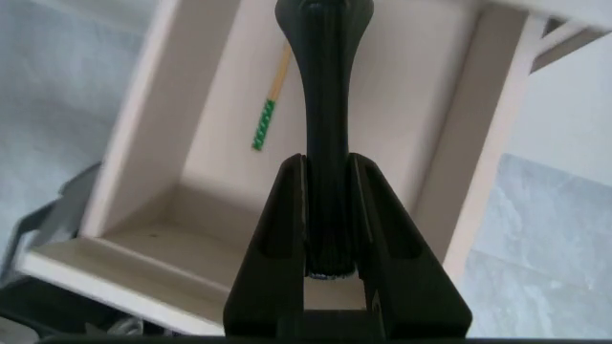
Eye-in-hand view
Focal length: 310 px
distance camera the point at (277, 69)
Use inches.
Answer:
The camera is separated from the point at (277, 69) by 17.7 inches.
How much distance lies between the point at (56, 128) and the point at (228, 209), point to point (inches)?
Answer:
A string stretched from the point at (56, 128) to the point at (228, 209) would measure 31.6 inches.
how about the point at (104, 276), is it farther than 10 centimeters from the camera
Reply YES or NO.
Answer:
YES
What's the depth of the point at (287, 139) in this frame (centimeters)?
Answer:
The point at (287, 139) has a depth from the camera of 44.7 centimeters.
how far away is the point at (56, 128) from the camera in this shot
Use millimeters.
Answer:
The point at (56, 128) lies at roughly 921 millimeters from the camera.
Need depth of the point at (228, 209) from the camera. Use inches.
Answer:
The point at (228, 209) has a depth from the camera of 17.8 inches.
